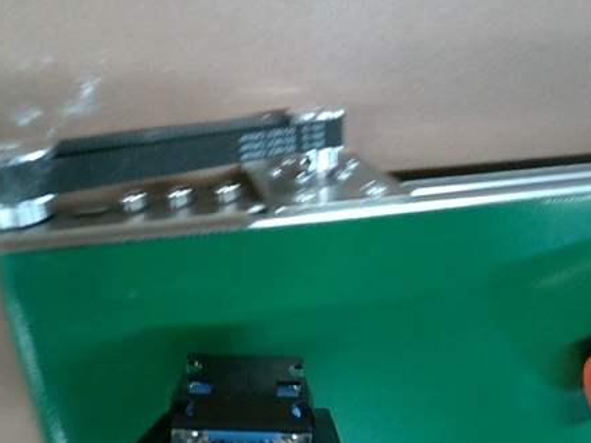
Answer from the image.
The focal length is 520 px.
Operator: Checking: how far is the point at (307,431) from my camera right now? Round it.
Robot: approx. 0.13 m
Operator: ok so the point at (494,97) and the point at (113,208), which one is further away from the camera in this shot
Robot: the point at (494,97)
Operator: What distance is the point at (147,335) from the camera at? Round it.
Robot: approx. 0.17 m
Operator: From the viewpoint of this shot, is the point at (54,271) under 0.3 m away? Reply YES or NO.
Robot: YES
Operator: How far apart, point to point, are the point at (147,335) and the point at (494,97)? Round it.
Robot: approx. 0.18 m
Operator: The point at (124,73) — depth? Round it.
Robot: approx. 0.20 m
Operator: Please tell me the depth of the point at (112,37) as seen from the camera. Round it.
Robot: approx. 0.20 m
